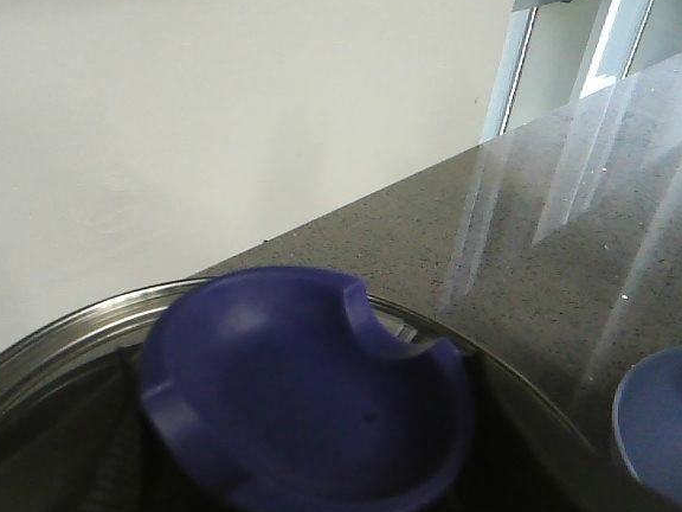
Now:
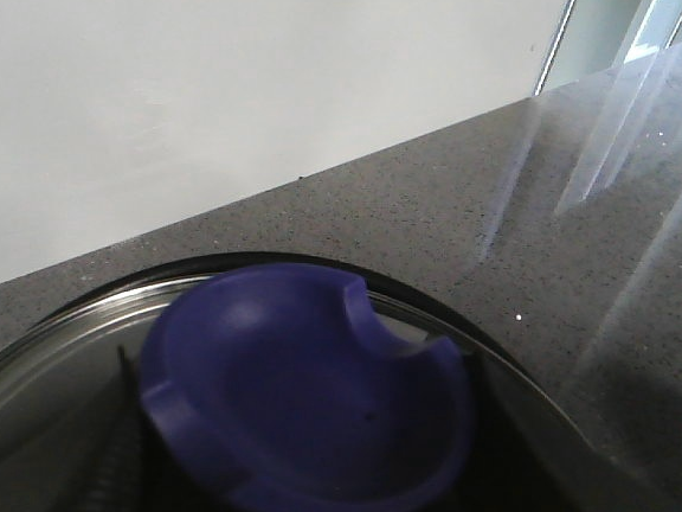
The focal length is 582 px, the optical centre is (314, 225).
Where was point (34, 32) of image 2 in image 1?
[2, 141]
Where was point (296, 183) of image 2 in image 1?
[261, 246]
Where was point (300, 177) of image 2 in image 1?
[264, 240]
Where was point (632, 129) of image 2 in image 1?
[577, 168]
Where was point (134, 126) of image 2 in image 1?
[100, 212]
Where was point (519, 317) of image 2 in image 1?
hidden
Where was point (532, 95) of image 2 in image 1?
[481, 143]
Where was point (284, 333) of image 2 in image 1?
moved
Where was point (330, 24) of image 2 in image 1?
[278, 103]
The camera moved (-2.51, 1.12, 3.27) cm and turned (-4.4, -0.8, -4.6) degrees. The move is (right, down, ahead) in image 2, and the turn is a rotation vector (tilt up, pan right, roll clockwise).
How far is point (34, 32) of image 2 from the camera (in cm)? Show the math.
Same point in image 1: (2, 141)
Lens distortion: small
Corrected for the turn = (2, 141) rotated by (4.4, 0.8, 4.6) degrees = (17, 71)
Parallax in y = 71 - 32 = 39 px
Pixels from centre = 71 - 225 = -154 px
Depth = (focal length × move down - pixels from centre × move ahead) / parallax = (582 × 1.12 - (-154) × 3.27) / 39 = (651.84 - (-503.58)) / 39 = 1155.42 / 39 = 29.6 cm
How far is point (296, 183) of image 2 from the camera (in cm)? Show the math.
Same point in image 1: (261, 246)
Lens distortion: small
Corrected for the turn = (261, 246) rotated by (4.4, 0.8, 4.6) degrees = (269, 197)
Parallax in x = 269 - 296 = -27 px
Pixels from centre = 269 - 314 = -45 px
Depth = (focal length × move right - pixels from centre × move ahead) / parallax = (582 × (-2.51) - (-45) × 3.27) / (-27) = (-1460.82 - (-147.15)) / (-27) = -1313.67 / (-27) = 48.7 cm
